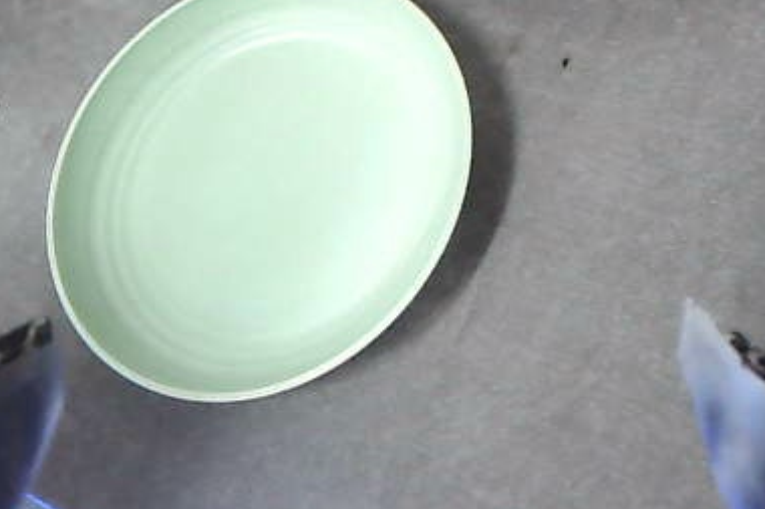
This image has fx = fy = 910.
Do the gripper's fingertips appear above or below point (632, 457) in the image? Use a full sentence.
The gripper's fingertips appear above point (632, 457) in the image.
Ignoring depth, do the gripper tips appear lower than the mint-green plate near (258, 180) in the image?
Yes.
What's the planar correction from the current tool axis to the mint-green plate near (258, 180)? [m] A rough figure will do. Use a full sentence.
The sideways and vertical offset from the gripper's axis to the mint-green plate near (258, 180) is 0.05 m to the left and 0.08 m down.
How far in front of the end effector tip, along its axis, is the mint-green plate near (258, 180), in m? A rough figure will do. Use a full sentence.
Measured along the approach axis, the fingertips are short of the mint-green plate near (258, 180) by 0.26 m.
